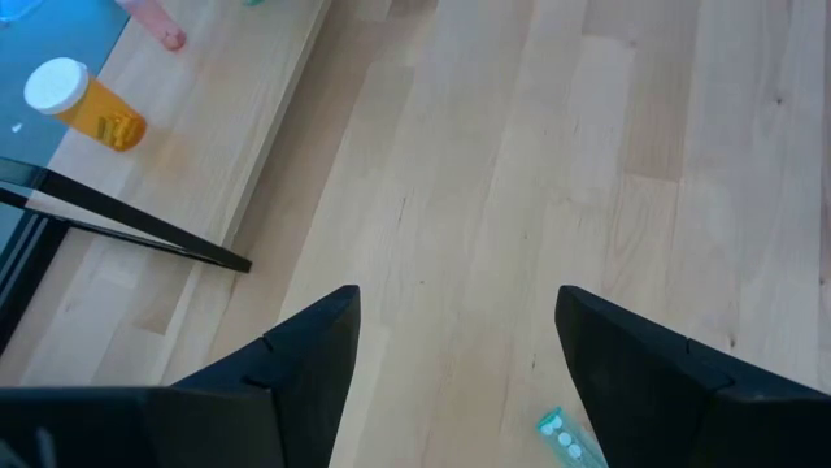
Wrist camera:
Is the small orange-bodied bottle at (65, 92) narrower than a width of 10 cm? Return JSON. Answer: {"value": true}
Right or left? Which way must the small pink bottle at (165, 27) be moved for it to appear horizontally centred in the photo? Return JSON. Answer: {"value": "right"}
